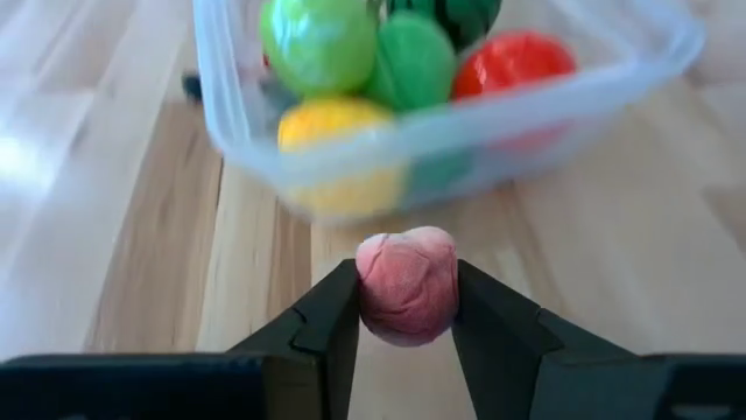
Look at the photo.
**Estimate the actual length of the red ball at (x=511, y=62).**
about 0.047 m

**Need depth of the darker green ball at (x=410, y=61) from the camera.**
about 0.158 m

**Give me the range from the camera to the small pink fruit.**
about 0.091 m

**What's the depth to the red ball at (x=511, y=62)?**
about 0.160 m

